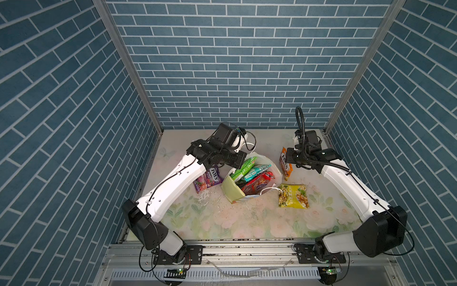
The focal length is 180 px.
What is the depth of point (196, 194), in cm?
93.1
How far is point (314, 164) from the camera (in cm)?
57.4
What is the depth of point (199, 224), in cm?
83.6
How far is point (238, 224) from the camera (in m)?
0.835
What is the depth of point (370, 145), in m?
0.878
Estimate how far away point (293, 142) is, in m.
1.184
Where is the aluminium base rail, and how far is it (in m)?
(269, 263), 0.746 m
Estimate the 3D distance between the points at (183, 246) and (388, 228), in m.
0.634
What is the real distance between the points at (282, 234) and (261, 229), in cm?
9.7
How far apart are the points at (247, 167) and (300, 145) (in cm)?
25.7
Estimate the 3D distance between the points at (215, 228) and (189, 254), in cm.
14.8
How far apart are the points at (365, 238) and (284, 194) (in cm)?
46.7
